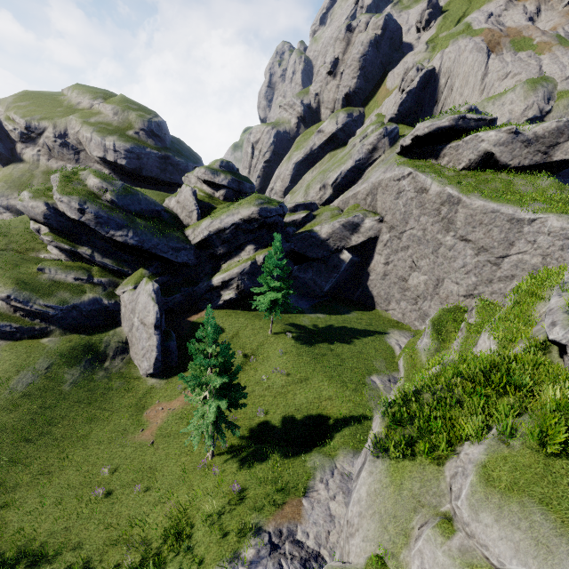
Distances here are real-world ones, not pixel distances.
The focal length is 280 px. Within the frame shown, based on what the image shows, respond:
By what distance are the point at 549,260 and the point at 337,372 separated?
1877cm

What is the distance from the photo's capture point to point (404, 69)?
175 ft

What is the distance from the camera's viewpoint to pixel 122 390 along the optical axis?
26.0 m

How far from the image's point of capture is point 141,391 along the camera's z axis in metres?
26.1

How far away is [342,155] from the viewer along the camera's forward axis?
48469 mm

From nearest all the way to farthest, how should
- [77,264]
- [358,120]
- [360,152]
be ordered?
[77,264] < [360,152] < [358,120]

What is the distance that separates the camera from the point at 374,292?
38.7m

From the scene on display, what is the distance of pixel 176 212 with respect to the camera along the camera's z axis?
3738 centimetres

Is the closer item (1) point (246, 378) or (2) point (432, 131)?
(1) point (246, 378)

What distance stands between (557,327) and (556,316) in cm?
79

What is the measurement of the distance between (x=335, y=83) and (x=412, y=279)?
56383mm

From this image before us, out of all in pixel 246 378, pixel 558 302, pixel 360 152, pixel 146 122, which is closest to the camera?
pixel 558 302

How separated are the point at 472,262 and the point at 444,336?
8.20m

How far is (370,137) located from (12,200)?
195ft

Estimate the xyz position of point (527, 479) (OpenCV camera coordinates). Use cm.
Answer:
(638, 512, 746)

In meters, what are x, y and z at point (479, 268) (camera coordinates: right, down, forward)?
(17.98, -1.52, 26.22)

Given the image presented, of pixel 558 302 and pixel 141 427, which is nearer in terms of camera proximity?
pixel 558 302

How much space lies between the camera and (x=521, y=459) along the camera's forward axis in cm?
785

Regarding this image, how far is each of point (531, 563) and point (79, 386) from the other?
30246 mm

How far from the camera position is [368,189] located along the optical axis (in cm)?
3759

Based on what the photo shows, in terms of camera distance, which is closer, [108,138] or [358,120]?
[108,138]

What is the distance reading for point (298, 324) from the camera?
108 feet

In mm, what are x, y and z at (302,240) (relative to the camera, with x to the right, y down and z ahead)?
(2390, -5772, 37312)
